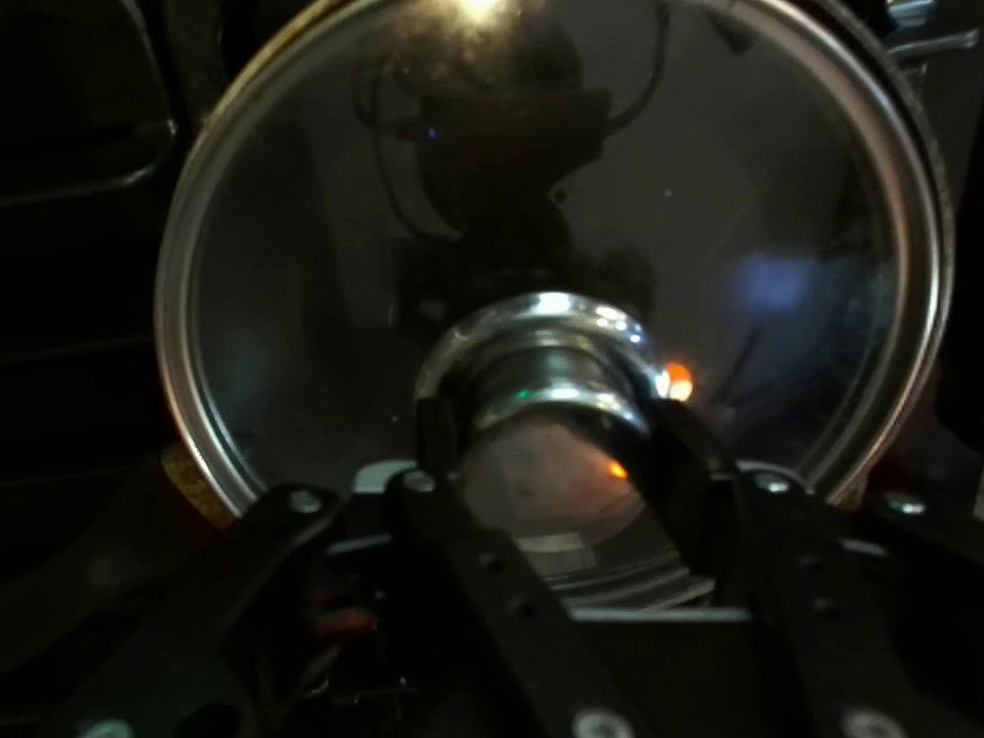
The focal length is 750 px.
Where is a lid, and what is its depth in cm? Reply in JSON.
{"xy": [656, 157], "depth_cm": 17.0}
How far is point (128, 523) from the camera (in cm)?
23.0
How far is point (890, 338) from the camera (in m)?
0.185
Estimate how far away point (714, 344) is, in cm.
19.5
